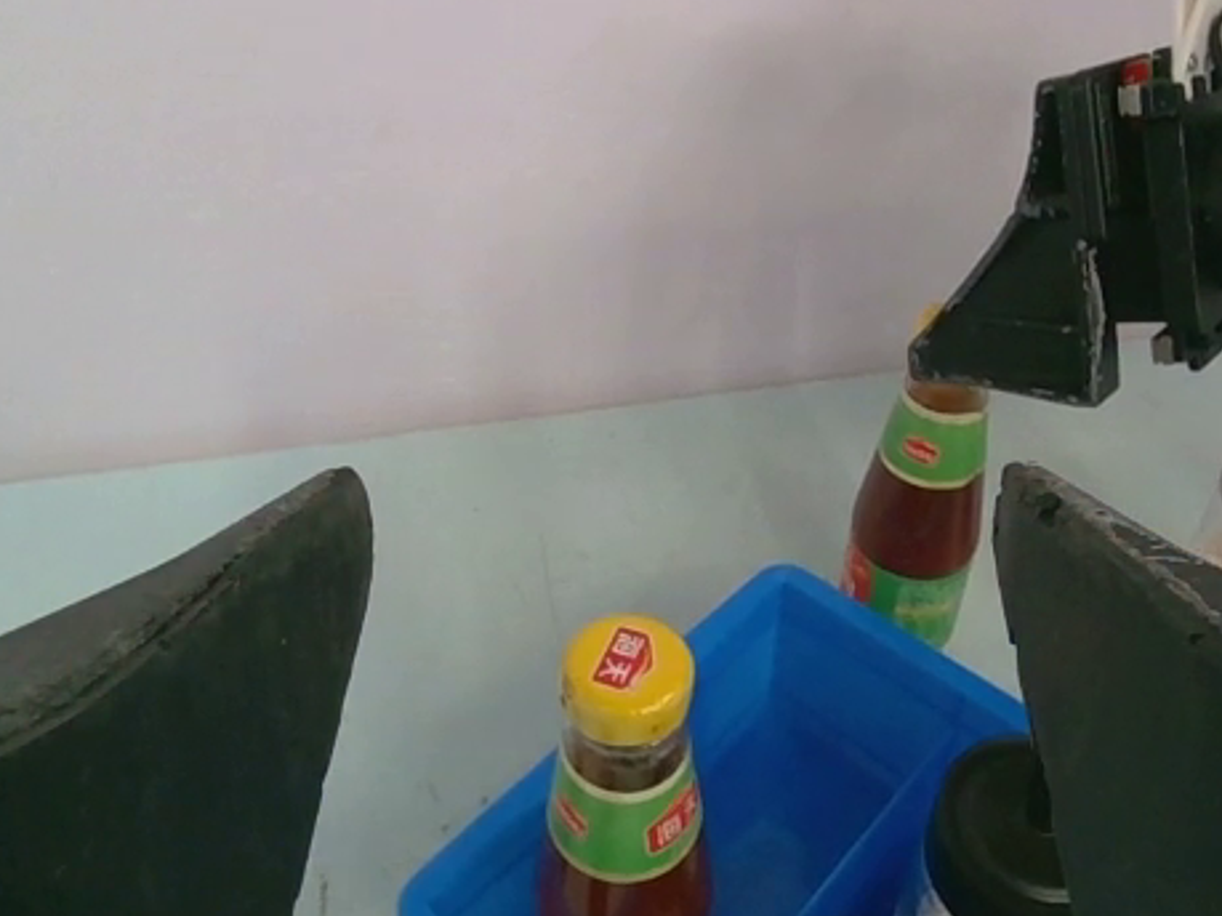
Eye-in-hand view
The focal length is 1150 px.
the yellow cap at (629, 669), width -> My estimate is 3 centimetres.
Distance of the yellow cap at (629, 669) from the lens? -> It's about 28 centimetres away.
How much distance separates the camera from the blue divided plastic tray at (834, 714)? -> Maybe 47 centimetres.
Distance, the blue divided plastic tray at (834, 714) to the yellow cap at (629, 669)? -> Approximately 22 centimetres.
